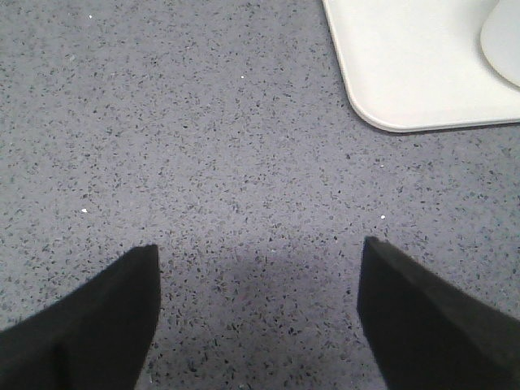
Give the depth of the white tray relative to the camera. Depth: 31.1 cm.
